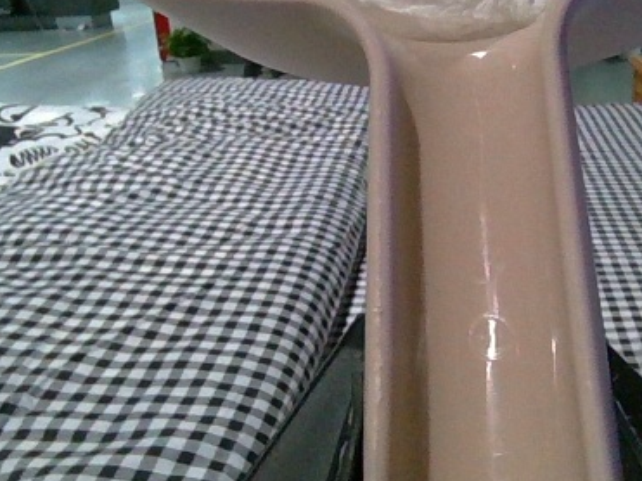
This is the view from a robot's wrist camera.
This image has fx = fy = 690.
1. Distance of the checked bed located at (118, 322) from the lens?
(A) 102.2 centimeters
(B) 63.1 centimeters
(B)
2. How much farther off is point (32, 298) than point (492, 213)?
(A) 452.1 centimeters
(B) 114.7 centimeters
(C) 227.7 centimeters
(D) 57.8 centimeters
(D)
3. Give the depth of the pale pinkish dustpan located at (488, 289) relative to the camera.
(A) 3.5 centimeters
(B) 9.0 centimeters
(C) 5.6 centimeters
(B)
